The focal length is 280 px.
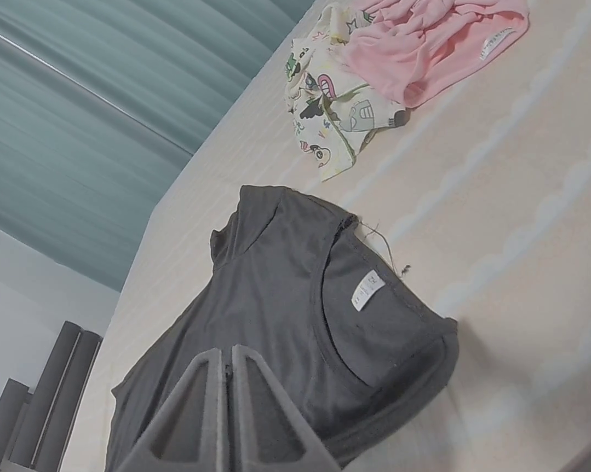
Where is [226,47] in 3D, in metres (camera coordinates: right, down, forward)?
(-0.332, -1.027, 1.321)

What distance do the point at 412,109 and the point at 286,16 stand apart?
1.451 m

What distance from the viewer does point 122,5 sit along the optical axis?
1.010 metres

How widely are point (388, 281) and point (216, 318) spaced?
24.7 cm

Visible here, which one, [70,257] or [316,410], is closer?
[316,410]

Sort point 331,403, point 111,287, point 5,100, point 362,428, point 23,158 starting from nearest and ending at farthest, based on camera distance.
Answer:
point 362,428
point 331,403
point 5,100
point 23,158
point 111,287

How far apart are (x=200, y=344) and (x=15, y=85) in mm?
2005

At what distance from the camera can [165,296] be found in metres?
0.577

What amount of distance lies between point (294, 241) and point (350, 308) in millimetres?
118

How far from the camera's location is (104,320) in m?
2.087

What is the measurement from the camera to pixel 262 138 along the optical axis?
0.618 meters

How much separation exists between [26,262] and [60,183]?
900 millimetres

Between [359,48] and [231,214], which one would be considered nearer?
[359,48]

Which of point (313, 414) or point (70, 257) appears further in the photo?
point (70, 257)

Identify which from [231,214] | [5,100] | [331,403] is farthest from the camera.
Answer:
[5,100]

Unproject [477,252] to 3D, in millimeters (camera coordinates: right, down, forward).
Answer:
(125, 13, 187)

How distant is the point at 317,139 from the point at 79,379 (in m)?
2.393

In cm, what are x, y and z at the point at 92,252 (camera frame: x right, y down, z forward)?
(-165.7, 17.4, 196.2)

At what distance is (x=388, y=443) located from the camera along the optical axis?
157 mm

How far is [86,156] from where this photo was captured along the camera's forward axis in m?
1.491

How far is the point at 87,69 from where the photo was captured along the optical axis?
1160 mm

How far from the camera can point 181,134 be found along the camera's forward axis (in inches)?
61.94

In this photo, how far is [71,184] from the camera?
156.7 cm
